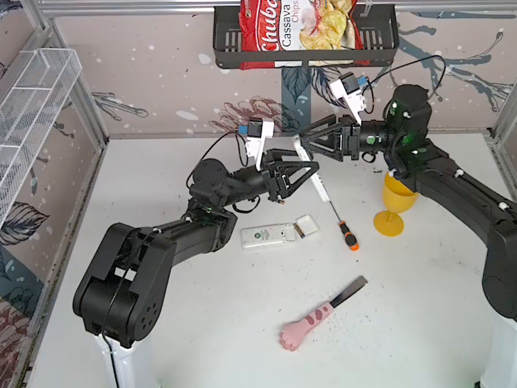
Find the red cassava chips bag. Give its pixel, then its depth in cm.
(282, 26), 88.8 cm
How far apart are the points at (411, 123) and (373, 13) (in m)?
0.38
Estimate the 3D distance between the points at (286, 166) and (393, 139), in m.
0.19
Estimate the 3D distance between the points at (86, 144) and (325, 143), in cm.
77.8
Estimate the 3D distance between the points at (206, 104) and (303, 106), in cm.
28.1
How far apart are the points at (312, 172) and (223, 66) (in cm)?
35.0
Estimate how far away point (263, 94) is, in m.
1.18
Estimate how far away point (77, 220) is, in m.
1.12
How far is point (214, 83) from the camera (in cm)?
115.8
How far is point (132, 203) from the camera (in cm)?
108.7
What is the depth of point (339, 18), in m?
0.87
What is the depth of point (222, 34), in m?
0.96
